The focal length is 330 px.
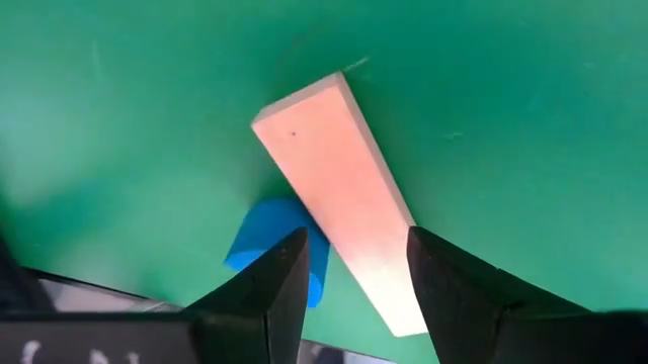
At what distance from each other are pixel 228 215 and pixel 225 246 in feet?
0.078

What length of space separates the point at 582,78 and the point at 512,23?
0.027 metres

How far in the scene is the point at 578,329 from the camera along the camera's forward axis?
0.134 ft

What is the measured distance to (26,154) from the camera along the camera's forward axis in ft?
0.470

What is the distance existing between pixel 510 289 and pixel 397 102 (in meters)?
0.066

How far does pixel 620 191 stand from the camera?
11.4 centimetres

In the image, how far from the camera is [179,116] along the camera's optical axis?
119 millimetres

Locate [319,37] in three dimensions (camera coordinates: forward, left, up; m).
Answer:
(0.098, 0.002, 0.044)

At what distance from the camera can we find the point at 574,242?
0.435ft

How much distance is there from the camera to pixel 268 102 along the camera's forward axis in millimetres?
114

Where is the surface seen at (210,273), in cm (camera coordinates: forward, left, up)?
(18.5, 6.6, -5.0)

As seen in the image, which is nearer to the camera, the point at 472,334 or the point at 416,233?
the point at 472,334

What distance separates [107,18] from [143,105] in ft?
0.096

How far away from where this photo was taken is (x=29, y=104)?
0.414 feet

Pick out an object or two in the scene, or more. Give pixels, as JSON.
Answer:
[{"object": "long tan bar", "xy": [334, 197]}, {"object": "blue block", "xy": [273, 220]}]

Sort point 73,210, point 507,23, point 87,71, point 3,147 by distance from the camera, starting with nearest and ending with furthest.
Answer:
point 507,23 → point 87,71 → point 3,147 → point 73,210

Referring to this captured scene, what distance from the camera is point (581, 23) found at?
8.5 centimetres

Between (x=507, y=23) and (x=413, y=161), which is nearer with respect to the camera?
(x=507, y=23)
